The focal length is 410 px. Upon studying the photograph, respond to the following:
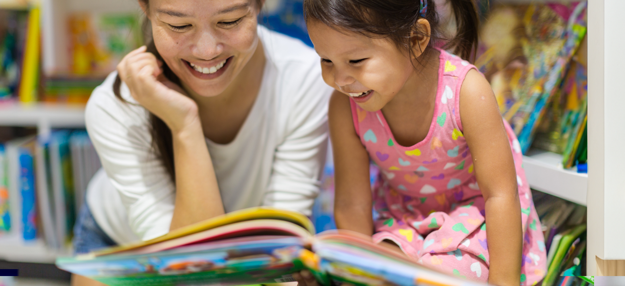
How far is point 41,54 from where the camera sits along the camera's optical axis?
1370mm

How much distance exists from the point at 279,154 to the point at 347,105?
0.22 meters

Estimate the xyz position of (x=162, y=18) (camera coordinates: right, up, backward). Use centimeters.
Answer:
(-26, 21, -70)

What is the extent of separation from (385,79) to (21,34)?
1333 millimetres

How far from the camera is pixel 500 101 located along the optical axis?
0.99 m

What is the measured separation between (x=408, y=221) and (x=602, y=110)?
1.22 feet

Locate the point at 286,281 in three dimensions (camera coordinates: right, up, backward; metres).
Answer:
(-0.03, -0.18, -0.54)

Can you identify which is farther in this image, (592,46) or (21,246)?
(21,246)

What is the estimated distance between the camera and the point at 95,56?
1.44 meters

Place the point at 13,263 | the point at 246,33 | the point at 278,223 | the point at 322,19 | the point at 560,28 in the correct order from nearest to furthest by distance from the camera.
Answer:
the point at 278,223 < the point at 322,19 < the point at 246,33 < the point at 560,28 < the point at 13,263

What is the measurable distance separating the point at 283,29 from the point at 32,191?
3.23ft

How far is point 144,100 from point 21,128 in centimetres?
109

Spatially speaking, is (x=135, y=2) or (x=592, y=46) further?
(x=135, y=2)

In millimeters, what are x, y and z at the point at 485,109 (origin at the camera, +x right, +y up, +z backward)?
(284, 56, -672)

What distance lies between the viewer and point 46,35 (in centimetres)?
133

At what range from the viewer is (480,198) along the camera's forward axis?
0.78 m

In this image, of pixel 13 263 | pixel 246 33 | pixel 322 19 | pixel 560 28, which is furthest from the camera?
pixel 13 263

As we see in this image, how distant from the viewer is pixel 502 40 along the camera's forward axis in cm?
102

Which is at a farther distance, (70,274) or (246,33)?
(70,274)

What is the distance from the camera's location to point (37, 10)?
4.35ft

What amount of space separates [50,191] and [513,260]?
1386 mm

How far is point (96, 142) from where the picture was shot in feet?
2.82

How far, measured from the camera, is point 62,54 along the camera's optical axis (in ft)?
4.53
